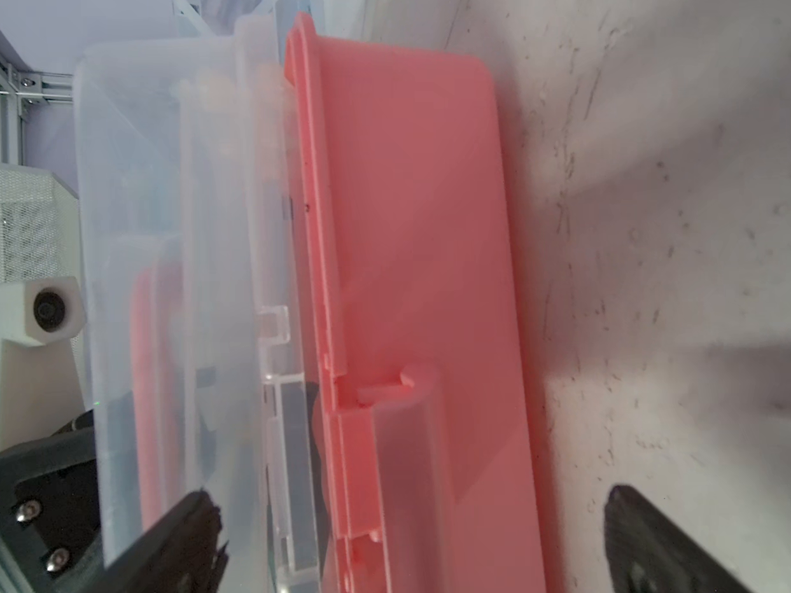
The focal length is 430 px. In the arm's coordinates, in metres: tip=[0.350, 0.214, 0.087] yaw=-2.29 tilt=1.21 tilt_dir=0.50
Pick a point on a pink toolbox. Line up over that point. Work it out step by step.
Pink toolbox: pixel (305, 333)
Spot straight below the gripper: (649, 446)
Offset right in the picture ≈ -0.046 m
Offset up in the picture ≈ 0.028 m
Picture right, in the arm's axes = (cos(yaw), sin(yaw)) = (cos(-2.29), sin(-2.29)) = (-0.659, -0.752)
Picture up, in the arm's axes = (-sin(yaw), cos(yaw)) = (0.752, -0.659)
Move = offset right × picture right + offset up × picture up = -0.046 × (-0.659, -0.752) + 0.028 × (0.752, -0.659) = (0.051, 0.016) m
New position = tip + move = (0.350, 0.214) + (0.051, 0.016) = (0.401, 0.230) m
Distance to move = √(0.051² + 0.016²) = 0.053 m
Lined up before the move (within 0.02 m)? 0.053 ≥ 0.02, so no
